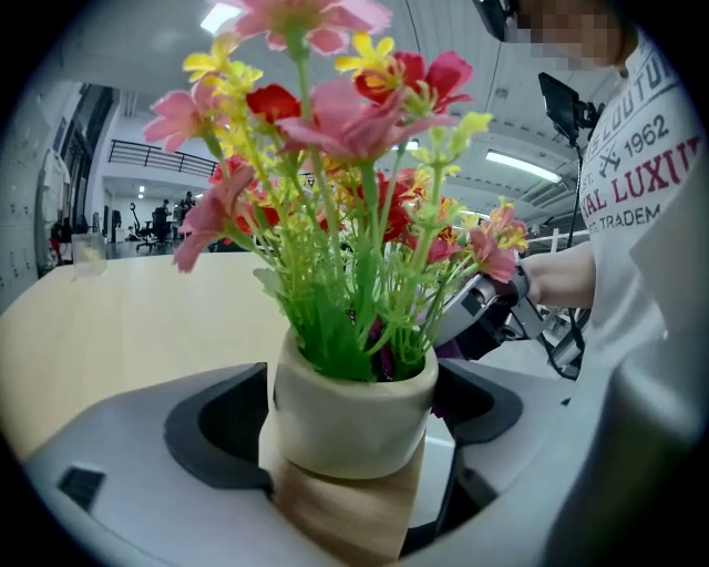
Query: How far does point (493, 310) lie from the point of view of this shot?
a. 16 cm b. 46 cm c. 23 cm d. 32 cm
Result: a
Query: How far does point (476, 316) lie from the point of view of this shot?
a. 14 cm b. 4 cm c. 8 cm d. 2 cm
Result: a
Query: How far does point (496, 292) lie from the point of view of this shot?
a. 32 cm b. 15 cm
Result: b
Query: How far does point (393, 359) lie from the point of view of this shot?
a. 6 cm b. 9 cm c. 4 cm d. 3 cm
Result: b
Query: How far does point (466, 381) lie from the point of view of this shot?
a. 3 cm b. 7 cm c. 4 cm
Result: b
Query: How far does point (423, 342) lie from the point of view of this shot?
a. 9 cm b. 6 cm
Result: a
